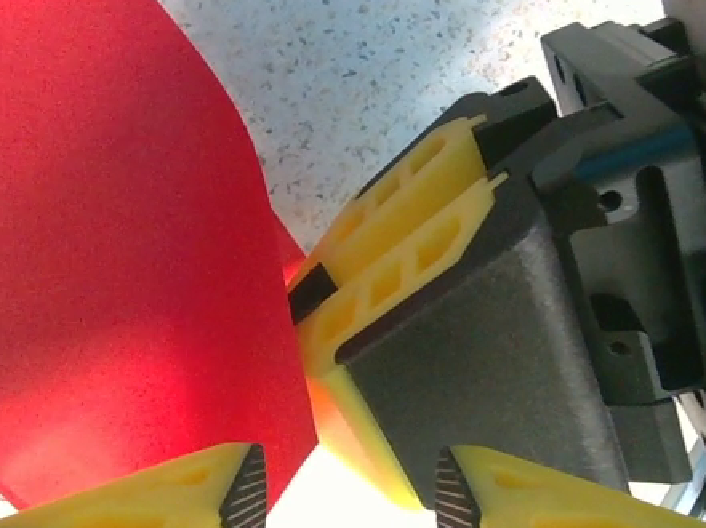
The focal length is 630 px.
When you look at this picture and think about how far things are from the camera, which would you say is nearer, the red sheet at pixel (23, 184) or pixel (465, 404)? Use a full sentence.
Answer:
Between the red sheet at pixel (23, 184) and pixel (465, 404), the lens is nearest to pixel (465, 404).
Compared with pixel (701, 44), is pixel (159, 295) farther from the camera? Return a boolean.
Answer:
True
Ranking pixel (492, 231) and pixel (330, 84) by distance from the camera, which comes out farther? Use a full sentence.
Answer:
When pixel (492, 231) and pixel (330, 84) are compared by camera distance, the farther is pixel (330, 84).
